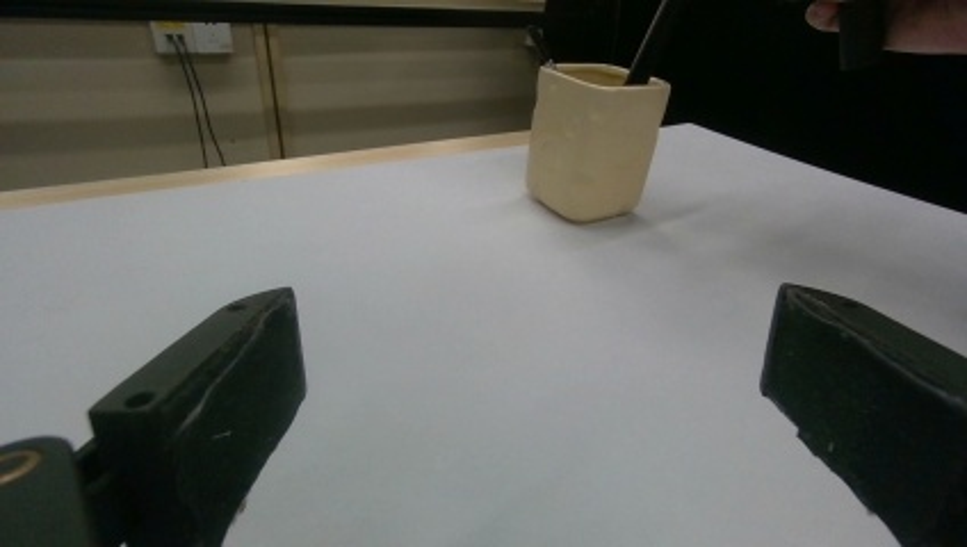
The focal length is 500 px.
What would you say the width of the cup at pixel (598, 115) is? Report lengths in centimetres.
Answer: 9.8 cm
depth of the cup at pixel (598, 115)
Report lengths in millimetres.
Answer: 348 mm
